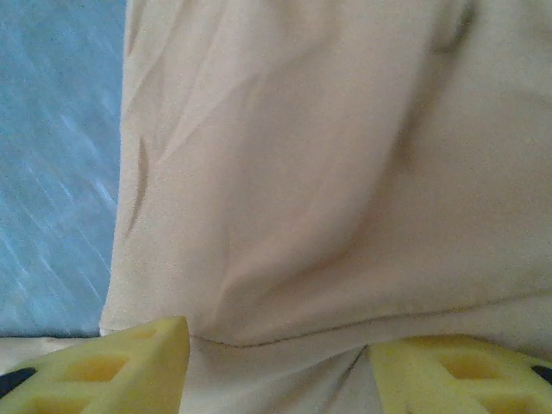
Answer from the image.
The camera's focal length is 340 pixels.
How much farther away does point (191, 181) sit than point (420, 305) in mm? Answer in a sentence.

Point (191, 181) is 21 mm farther back.

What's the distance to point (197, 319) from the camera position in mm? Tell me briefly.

Depth: 97 mm.

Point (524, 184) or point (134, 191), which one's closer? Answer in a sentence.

Point (524, 184) is the nearer one.

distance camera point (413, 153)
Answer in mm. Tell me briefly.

Somewhere near 76 mm.

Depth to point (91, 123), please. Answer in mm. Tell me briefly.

118 mm, roughly.

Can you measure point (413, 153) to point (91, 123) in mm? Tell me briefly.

About 106 mm, straight-line.

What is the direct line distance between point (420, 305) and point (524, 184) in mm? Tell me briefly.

Close to 35 mm.

